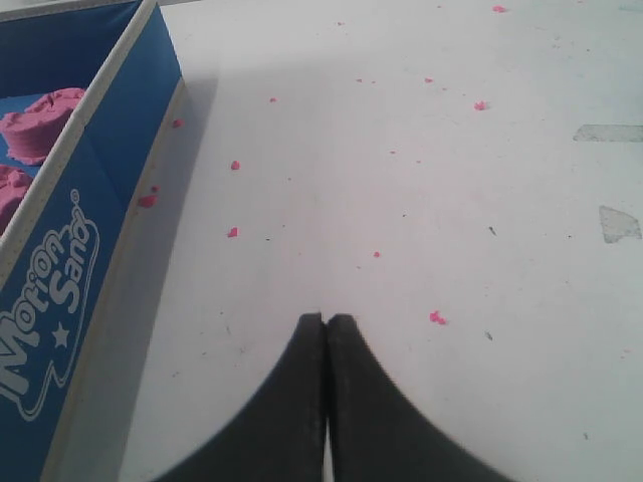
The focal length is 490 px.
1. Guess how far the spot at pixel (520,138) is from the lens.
The depth is 14.5 inches.
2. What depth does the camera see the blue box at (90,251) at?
Its depth is about 11.4 inches.
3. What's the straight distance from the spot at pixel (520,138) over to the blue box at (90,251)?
Around 11.9 inches, point to point.
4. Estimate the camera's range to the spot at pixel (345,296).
About 11.1 inches from the camera.
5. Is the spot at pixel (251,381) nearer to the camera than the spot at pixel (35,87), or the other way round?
The spot at pixel (251,381) is nearer.
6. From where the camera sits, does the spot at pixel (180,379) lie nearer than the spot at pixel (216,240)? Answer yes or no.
yes
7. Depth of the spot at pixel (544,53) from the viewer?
The camera is 17.8 inches from the spot at pixel (544,53).
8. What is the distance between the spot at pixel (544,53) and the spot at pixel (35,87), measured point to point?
Approximately 18.8 inches.
